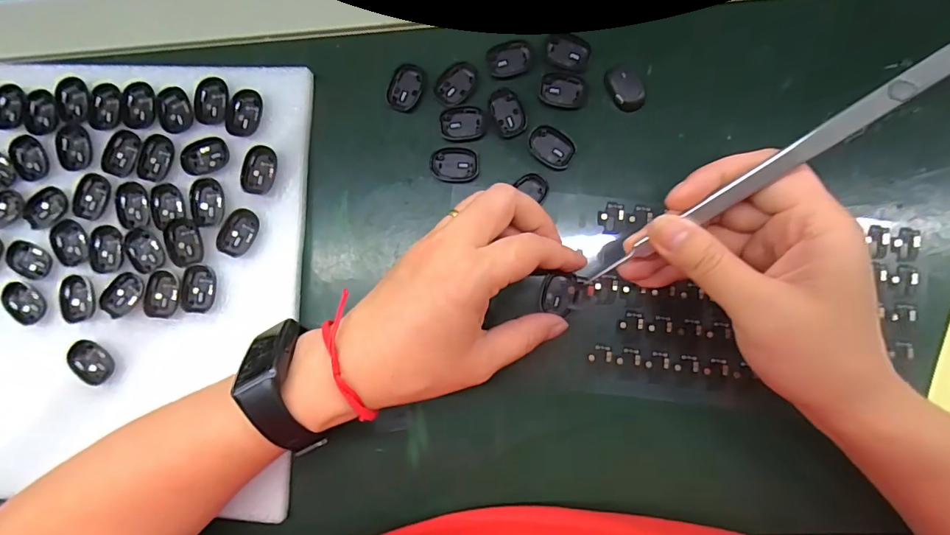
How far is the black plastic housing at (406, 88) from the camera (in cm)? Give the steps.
Opposite edges: (415, 65), (397, 111)
True size: about 2.9 cm
Size in the image = sqrt((415 - 397)^2 + (111 - 65)^2) = 49 px
Focal length: about 460 px
Distance from the camera = focal length * true size / size in the image = 460 * 2.9 / 49 = 27.2 cm
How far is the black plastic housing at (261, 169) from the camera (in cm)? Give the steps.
Opposite edges: (259, 145), (259, 194)
True size: about 2.8 cm
Size in the image = 194 - 145 = 49 px
Distance from the camera = focal length * true size / size in the image = 460 * 2.8 / 49 = 26.3 cm
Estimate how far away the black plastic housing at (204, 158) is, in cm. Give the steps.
Opposite edges: (180, 156), (229, 156)
True size: about 2.9 cm
Size in the image = 229 - 180 = 49 px
Distance from the camera = focal length * true size / size in the image = 460 * 2.9 / 49 = 27.2 cm
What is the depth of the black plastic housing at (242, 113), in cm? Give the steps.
Opposite edges: (244, 89), (244, 136)
True size: about 2.7 cm
Size in the image = 136 - 89 = 47 px
Distance from the camera = focal length * true size / size in the image = 460 * 2.7 / 47 = 26.4 cm
